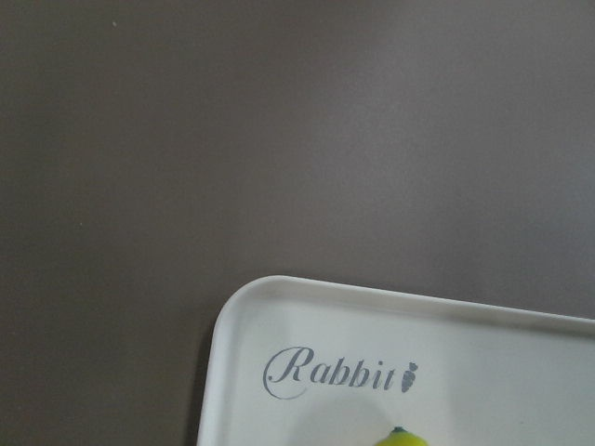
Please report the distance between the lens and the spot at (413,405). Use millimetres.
About 241 millimetres from the camera.
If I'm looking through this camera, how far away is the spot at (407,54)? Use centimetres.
About 31.4 centimetres.
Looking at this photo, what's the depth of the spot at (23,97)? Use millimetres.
250 millimetres, roughly.
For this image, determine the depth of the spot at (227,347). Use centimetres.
22.8 centimetres.
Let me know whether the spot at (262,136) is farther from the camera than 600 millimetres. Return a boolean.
False
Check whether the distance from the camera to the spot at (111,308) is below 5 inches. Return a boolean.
False
